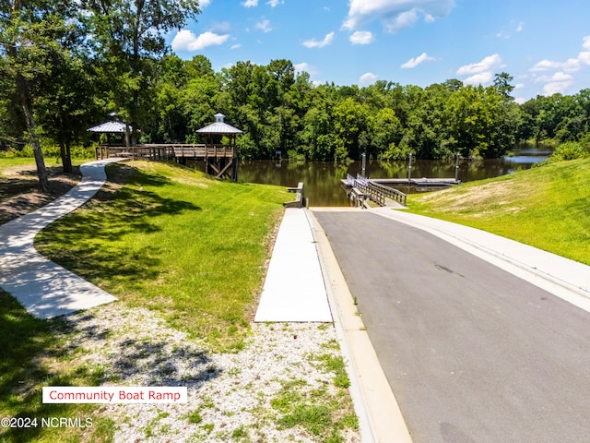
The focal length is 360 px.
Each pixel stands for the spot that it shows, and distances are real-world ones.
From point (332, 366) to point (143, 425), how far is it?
2.73 meters

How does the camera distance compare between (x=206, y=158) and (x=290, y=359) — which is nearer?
(x=290, y=359)

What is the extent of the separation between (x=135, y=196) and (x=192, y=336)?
12.7 meters

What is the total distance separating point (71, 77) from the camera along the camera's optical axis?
48.9 ft

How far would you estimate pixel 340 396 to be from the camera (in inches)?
196

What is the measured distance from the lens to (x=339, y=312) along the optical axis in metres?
7.73

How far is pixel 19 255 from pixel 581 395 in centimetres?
1159

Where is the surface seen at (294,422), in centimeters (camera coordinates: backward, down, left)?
(-446, 246, 1)

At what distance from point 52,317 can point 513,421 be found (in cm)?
734

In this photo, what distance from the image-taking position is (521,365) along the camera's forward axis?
19.3 feet

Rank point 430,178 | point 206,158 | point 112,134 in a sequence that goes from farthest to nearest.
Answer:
point 430,178 > point 112,134 > point 206,158

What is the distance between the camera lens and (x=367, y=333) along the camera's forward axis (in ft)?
22.7

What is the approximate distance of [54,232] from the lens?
10789mm

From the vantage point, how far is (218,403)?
4.73 meters

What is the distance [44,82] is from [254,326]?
14.3 m

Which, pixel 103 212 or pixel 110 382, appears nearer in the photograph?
pixel 110 382

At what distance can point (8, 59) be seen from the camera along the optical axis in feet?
37.7

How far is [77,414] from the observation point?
4379 millimetres

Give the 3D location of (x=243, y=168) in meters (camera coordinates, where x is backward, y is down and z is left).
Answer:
(-63.31, -9.25, 8.92)

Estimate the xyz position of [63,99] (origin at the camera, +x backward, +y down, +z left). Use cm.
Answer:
(-1609, -542, 1028)

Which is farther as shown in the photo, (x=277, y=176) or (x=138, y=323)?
(x=277, y=176)

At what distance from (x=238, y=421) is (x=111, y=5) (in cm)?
2690

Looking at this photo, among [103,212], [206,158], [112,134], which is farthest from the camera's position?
[112,134]
